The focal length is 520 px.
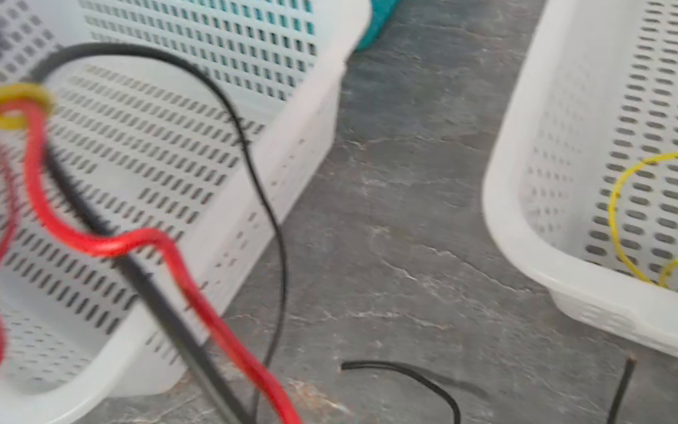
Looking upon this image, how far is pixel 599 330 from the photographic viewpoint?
0.888 feet

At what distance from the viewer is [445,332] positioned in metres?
0.285

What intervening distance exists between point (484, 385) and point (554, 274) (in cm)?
10.6

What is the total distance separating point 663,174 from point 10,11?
19.62 inches

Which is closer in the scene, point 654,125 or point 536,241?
point 536,241

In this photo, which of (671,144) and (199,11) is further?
(199,11)

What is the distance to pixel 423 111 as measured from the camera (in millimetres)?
371

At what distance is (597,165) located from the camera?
0.310 m

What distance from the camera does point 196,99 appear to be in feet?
1.364

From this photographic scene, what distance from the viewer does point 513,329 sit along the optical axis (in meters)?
0.279

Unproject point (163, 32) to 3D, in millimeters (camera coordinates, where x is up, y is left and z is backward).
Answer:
(134, 138, -407)

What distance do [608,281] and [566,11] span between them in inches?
5.35

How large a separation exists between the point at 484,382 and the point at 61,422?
191mm

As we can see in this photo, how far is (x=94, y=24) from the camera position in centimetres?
45.0

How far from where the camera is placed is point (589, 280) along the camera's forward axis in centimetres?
17.8

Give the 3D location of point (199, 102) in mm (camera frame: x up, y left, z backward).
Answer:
(83, 111, -414)

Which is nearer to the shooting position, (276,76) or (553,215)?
(553,215)
